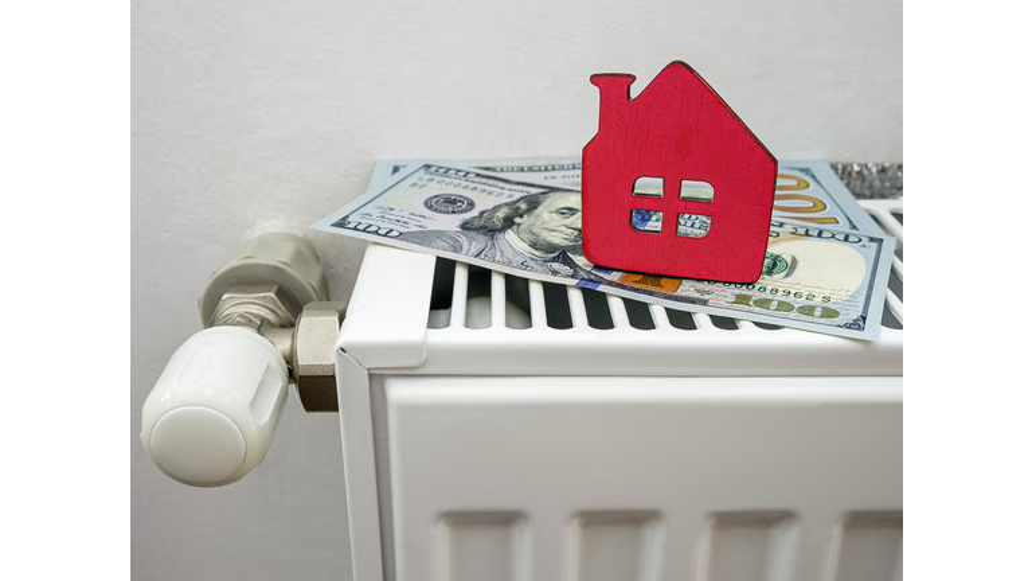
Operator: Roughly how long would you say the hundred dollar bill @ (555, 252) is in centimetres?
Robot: 15.8
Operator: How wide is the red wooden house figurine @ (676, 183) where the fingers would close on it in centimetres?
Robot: 4.9
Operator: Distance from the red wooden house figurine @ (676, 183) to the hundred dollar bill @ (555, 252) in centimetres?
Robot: 4.1
